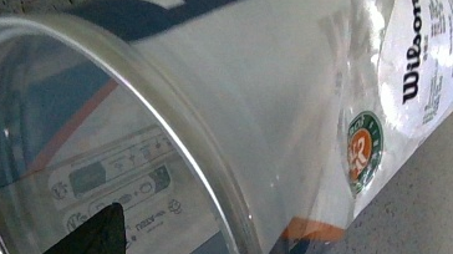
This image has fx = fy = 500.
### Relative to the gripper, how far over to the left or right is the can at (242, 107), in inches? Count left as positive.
+0.6

